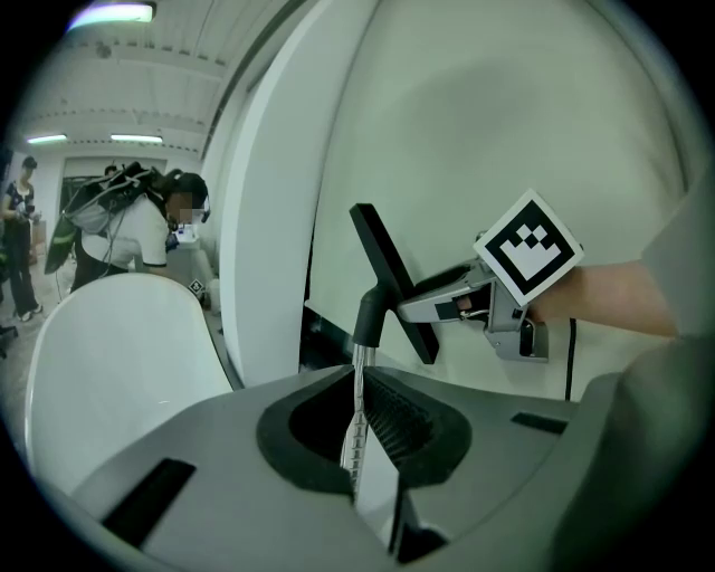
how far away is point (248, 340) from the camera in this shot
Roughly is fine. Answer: around 37cm
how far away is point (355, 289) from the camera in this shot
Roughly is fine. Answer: around 34cm
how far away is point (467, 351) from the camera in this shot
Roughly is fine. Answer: around 21cm
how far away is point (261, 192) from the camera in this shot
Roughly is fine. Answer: around 30cm
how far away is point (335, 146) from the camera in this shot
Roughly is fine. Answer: around 35cm
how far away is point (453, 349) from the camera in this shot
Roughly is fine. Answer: around 23cm
